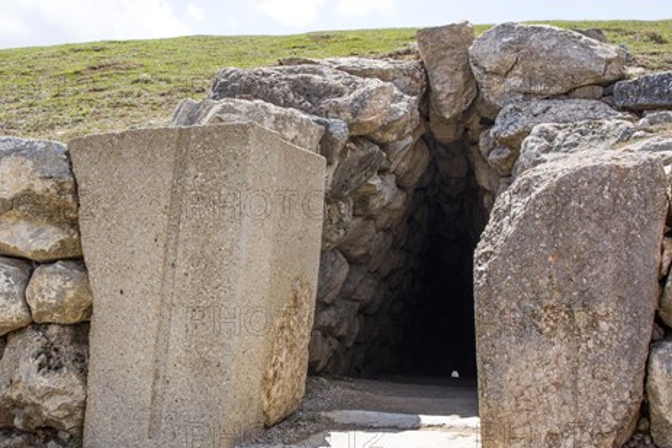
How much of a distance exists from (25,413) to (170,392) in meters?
0.98

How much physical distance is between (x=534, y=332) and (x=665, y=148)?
136cm

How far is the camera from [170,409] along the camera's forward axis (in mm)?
3845

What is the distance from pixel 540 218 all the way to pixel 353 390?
2.83m

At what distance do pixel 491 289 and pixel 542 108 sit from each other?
3.38 metres

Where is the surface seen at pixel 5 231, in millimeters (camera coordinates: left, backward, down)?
(1901, -4226, 42)

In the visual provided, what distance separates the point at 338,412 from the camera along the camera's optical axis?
4710mm

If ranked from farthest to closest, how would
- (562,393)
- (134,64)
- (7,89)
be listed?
(134,64) → (7,89) → (562,393)

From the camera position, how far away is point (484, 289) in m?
3.55

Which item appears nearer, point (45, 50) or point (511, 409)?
point (511, 409)

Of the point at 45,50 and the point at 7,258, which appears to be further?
the point at 45,50

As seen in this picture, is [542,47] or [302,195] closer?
[302,195]

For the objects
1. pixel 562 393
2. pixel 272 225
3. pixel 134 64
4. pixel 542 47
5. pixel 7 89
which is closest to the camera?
pixel 562 393

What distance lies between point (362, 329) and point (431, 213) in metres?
2.27

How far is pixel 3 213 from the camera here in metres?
4.22

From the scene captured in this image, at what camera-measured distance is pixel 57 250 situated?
4.20m

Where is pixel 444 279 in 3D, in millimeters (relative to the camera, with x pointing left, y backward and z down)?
(-1795, -12187, 911)

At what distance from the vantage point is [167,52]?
13.0 metres

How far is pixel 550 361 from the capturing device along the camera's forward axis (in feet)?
11.3

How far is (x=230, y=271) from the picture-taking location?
381 cm

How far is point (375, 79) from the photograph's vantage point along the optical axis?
6697mm

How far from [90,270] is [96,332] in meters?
0.35

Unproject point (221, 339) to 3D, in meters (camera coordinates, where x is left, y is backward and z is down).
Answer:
(0.59, -3.78, 0.60)
